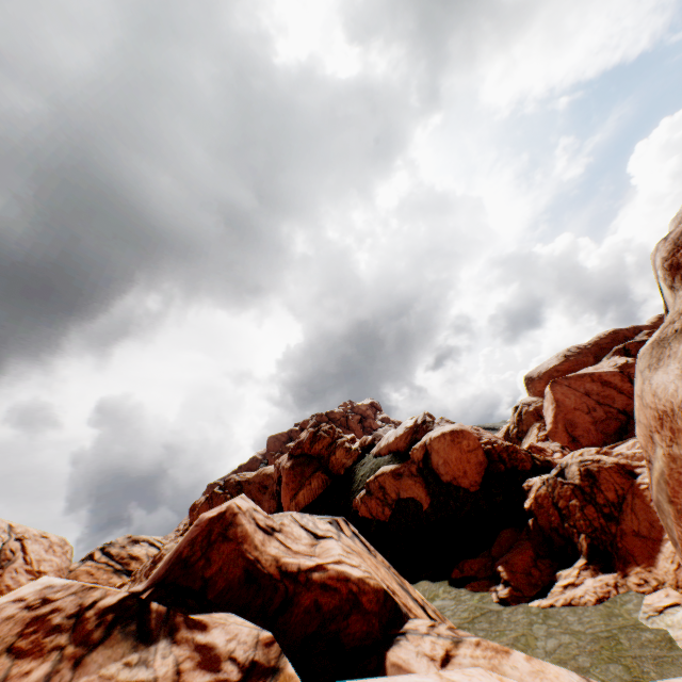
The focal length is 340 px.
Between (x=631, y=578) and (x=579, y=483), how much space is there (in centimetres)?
517

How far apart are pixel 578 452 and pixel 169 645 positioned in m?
33.4

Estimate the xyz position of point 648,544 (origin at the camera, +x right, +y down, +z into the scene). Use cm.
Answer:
(1481, 978, 1642)

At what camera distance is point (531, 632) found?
1459cm

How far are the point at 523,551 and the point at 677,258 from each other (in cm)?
1827

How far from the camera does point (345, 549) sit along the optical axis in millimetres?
12445

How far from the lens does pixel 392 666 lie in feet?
28.2

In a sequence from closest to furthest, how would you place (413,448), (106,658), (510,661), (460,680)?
(460,680) < (106,658) < (510,661) < (413,448)

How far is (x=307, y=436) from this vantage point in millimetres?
48625

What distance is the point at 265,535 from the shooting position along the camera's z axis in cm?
1123

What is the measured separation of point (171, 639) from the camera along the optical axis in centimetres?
700

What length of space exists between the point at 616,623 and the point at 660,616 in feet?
5.05

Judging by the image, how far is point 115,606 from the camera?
23.4 feet

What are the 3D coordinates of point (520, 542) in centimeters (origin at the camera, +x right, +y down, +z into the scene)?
(1098, 1235, 2086)

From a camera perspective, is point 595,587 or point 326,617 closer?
point 326,617

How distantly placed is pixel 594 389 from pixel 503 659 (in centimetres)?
5533

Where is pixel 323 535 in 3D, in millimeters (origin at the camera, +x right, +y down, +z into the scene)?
(-691, 7641, 13398)

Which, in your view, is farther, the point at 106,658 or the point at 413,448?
the point at 413,448

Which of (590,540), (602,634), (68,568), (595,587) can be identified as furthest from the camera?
(68,568)

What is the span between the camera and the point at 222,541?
997 cm

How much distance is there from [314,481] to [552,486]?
30.0 metres

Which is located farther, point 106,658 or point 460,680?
point 106,658

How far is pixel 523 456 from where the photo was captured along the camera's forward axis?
27266mm
